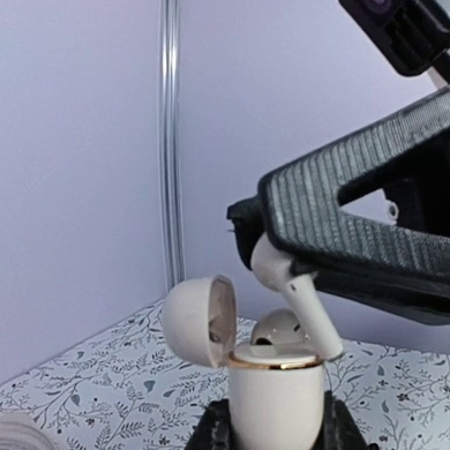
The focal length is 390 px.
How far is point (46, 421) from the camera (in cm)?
43.4
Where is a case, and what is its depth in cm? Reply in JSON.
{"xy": [275, 407], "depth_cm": 7.5}
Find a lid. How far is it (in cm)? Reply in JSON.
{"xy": [197, 317], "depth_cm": 8.2}
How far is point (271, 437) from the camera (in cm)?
7.4
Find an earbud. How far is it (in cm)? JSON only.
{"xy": [297, 295], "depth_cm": 7.8}
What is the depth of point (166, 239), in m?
0.873
